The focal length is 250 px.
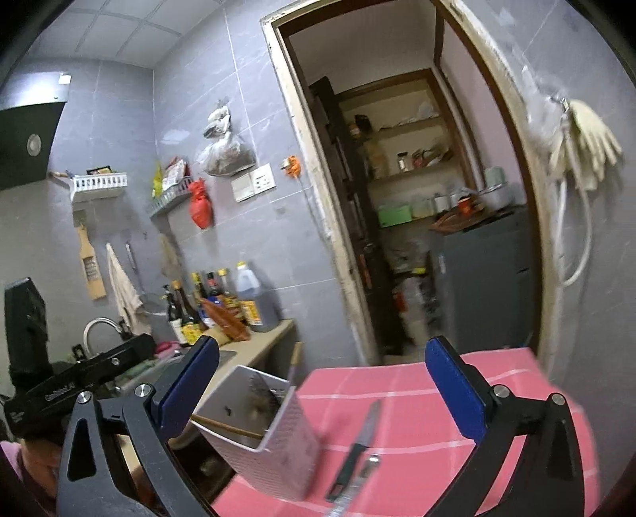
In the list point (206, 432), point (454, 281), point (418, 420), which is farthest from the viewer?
point (454, 281)

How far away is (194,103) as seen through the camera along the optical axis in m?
0.794

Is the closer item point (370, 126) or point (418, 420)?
point (418, 420)

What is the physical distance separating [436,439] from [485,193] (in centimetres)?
115.1

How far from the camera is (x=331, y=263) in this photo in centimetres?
77.3

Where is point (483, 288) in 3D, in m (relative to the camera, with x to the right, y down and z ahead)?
(0.742, 0.094, 0.928)

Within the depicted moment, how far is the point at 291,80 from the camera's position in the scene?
654 millimetres

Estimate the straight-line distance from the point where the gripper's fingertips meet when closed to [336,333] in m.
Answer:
0.730

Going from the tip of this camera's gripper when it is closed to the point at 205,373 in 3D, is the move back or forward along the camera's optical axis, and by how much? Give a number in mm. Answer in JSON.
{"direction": "back", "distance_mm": 38}

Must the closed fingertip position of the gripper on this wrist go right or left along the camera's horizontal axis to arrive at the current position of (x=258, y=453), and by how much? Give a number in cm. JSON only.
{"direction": "left", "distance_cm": 5.8}

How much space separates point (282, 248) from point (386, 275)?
90.0cm

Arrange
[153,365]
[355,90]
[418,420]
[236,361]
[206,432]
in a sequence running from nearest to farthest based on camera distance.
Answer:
[206,432], [418,420], [236,361], [153,365], [355,90]

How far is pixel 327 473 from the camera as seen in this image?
0.804ft

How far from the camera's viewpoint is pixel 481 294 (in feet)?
3.076

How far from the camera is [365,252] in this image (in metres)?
1.506

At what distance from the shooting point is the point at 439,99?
139.5 cm

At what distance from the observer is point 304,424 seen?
0.891ft

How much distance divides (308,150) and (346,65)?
1611mm

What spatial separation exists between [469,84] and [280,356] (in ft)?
5.793

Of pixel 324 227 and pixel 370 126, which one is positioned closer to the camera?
pixel 324 227

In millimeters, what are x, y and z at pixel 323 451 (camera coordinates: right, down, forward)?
(6, 271, 289)

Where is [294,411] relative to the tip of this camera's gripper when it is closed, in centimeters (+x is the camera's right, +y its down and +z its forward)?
(-3.1, 13.6, 12.9)

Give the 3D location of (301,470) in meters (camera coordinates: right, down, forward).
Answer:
(-0.023, 0.250, 0.226)

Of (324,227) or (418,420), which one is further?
(324,227)

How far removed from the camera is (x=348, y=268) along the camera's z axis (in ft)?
2.534

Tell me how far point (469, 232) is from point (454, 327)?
45.9 cm

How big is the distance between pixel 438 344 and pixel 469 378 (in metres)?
0.026
